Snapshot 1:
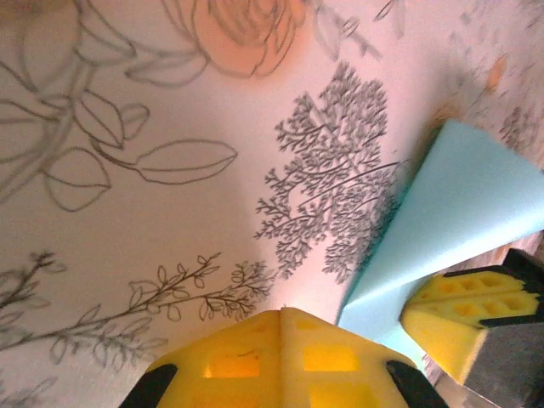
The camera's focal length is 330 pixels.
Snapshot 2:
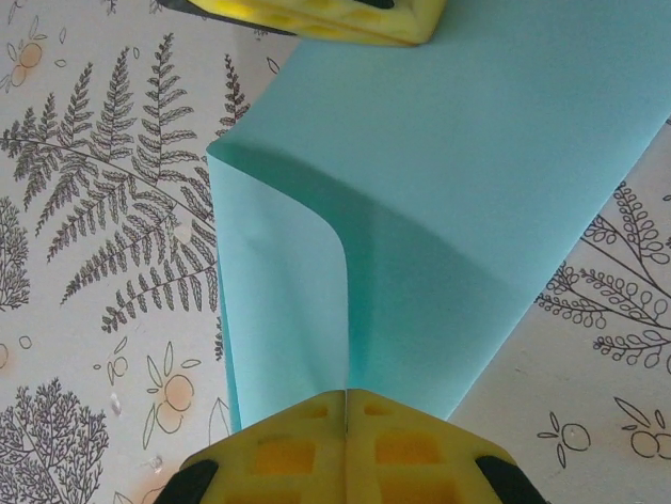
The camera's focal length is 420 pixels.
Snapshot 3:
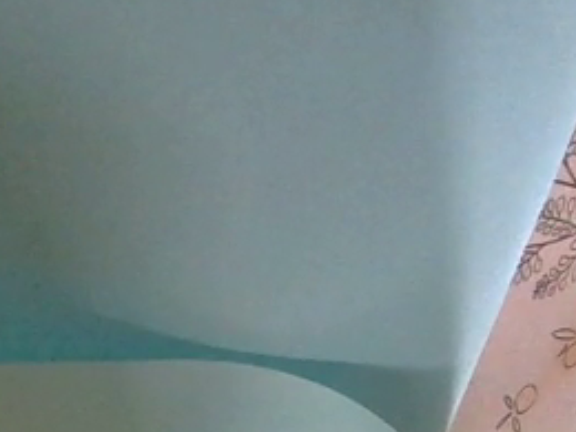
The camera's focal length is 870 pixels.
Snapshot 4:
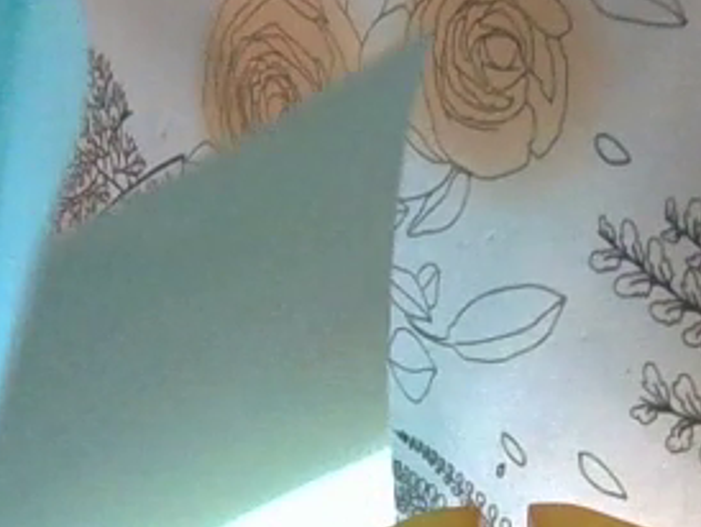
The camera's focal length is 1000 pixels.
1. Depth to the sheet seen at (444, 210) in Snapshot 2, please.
roughly 4.0 inches
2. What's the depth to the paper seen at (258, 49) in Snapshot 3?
roughly 3.5 inches
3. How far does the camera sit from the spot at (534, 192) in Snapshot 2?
roughly 3.8 inches
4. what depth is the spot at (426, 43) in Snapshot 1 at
roughly 4.0 inches
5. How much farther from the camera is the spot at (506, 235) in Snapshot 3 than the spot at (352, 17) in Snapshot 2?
1.5 inches
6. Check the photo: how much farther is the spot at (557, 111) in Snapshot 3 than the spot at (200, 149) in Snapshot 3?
roughly 1.4 inches
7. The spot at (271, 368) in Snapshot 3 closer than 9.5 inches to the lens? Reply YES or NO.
YES
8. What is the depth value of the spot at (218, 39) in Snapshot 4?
roughly 6.1 inches
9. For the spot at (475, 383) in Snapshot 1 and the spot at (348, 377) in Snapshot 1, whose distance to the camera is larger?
the spot at (475, 383) in Snapshot 1
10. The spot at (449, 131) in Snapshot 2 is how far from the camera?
roughly 4.1 inches
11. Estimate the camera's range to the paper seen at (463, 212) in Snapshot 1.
roughly 4.5 inches
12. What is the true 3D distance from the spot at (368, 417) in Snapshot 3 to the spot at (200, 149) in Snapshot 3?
roughly 1.8 inches
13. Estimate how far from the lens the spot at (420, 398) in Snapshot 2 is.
roughly 3.9 inches
